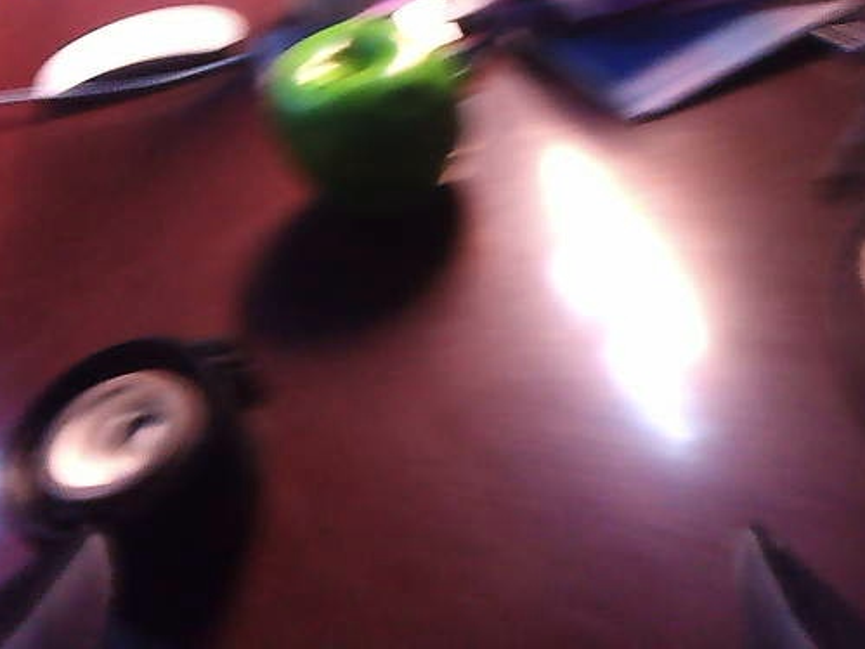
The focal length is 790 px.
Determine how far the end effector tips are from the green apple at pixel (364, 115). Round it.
Something like 8in.
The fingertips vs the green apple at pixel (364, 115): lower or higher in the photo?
The fingertips are lower in the photo.
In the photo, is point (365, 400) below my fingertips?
No.
